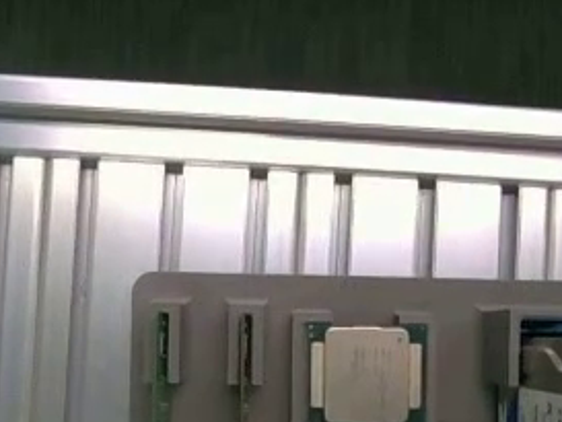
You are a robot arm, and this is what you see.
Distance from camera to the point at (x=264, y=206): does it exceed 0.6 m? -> No
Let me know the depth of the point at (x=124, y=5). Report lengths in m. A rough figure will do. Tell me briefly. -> Maybe 1.27 m.
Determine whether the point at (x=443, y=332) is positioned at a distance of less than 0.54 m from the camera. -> Yes
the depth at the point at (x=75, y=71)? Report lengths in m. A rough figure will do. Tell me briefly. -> Roughly 1.25 m from the viewpoint.
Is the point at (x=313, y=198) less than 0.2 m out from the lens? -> No
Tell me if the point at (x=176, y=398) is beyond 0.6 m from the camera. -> No
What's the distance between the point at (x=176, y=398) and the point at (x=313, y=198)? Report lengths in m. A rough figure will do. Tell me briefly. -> 0.11 m
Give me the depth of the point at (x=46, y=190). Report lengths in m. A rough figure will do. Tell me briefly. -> The camera is 0.38 m from the point at (x=46, y=190).
